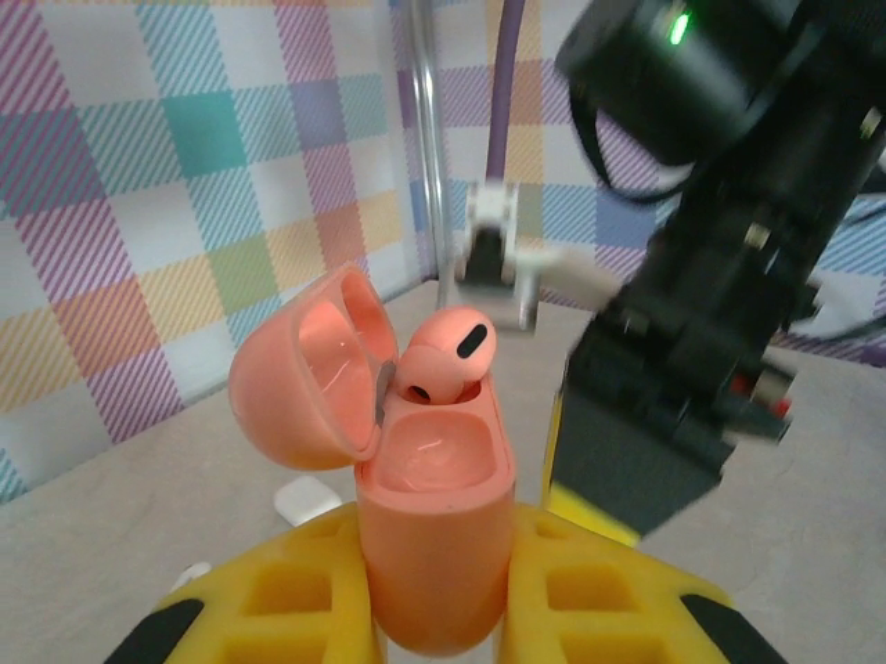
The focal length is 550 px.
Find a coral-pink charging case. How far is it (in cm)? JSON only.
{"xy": [314, 404], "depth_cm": 5.9}
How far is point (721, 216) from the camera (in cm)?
19.6
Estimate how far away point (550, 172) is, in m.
0.833
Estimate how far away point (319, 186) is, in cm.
78.3
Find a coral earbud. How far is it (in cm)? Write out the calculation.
Location: (447, 358)
Endpoints: (418, 330), (473, 385)
Apparent size = √((473 − 418)² + (385 − 330)²) = 78 px
Real size ≈ 1.4 cm
Depth = focal length × real size / apparent size = 550 × 1.4 / 78 = 9.9 cm
